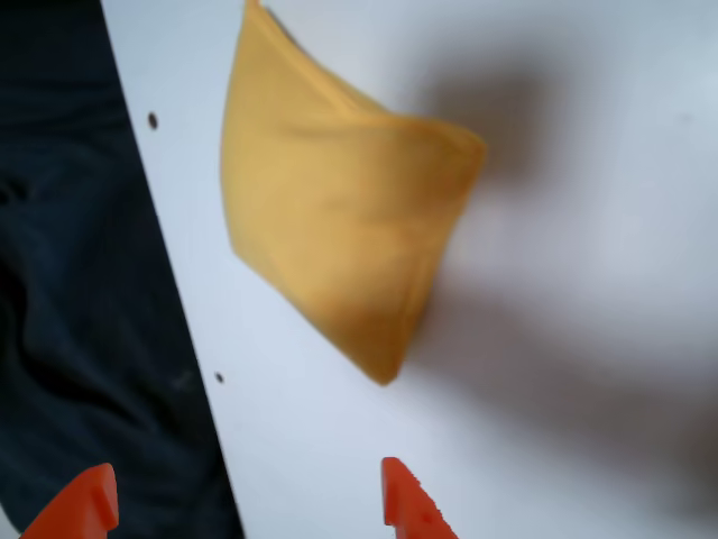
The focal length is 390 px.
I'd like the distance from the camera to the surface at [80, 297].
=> 38.8 centimeters
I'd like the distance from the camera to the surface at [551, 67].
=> 11.9 centimeters
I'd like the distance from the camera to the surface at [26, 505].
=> 56.2 centimeters
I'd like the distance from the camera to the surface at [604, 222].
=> 12.5 centimeters
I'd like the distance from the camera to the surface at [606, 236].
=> 12.6 centimeters
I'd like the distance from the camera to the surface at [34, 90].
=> 30.5 centimeters
